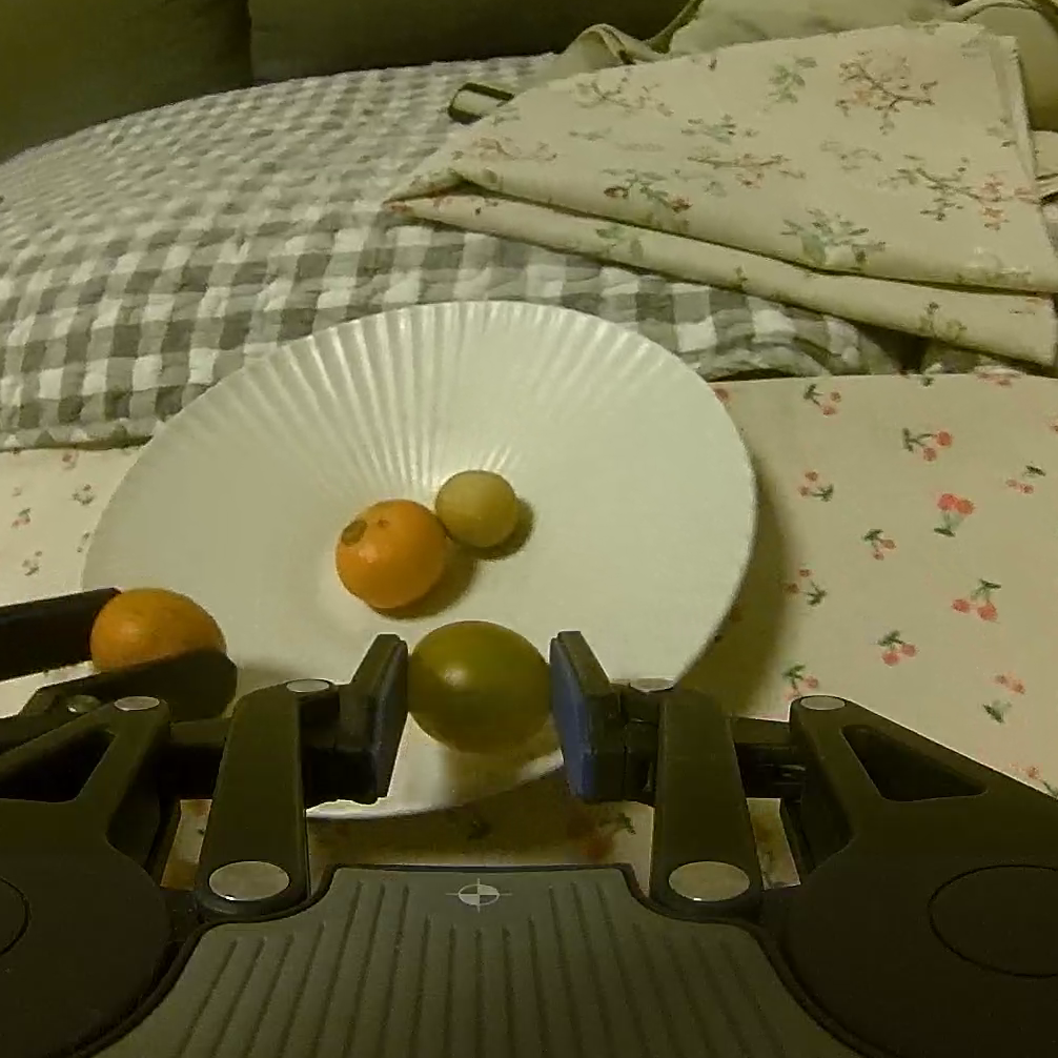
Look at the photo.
Q1. will need to grip the orange @ (x=388, y=554), how wide is it
(Unit: centimeters) Roughly is fine. Tell me briefly.
A1. Looks like 4 cm.

Q2. Exceeds 1 cm in width: the yellow-green fruit @ (x=476, y=507)?
A2. yes

